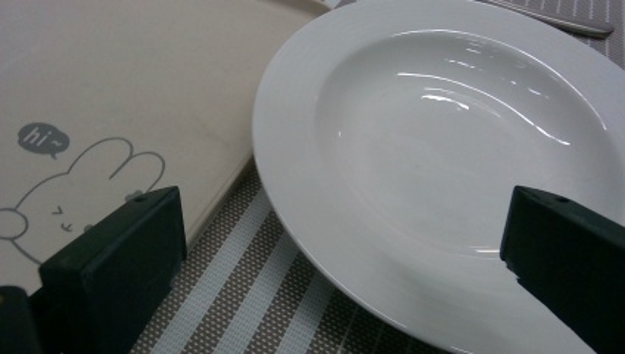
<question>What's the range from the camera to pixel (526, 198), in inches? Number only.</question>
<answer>3.2</answer>
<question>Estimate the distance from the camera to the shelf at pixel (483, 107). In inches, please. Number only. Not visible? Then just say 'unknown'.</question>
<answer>unknown</answer>
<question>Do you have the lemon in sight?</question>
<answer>No.</answer>
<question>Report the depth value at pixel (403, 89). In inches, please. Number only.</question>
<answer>7.8</answer>
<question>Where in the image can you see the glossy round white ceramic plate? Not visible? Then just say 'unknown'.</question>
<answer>(456, 148)</answer>
